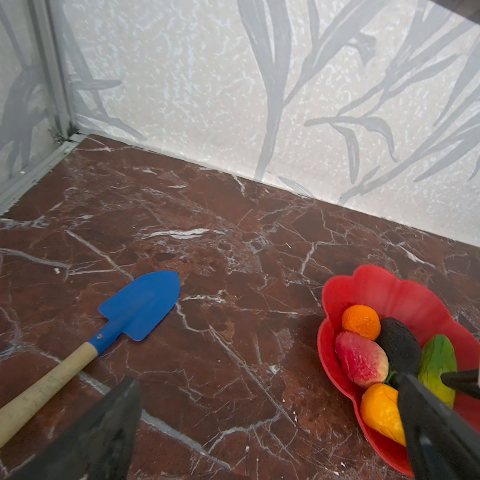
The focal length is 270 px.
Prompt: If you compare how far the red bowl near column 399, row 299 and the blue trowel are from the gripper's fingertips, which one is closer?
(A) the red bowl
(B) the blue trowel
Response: B

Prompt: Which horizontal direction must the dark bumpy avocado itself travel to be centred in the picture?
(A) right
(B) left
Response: B

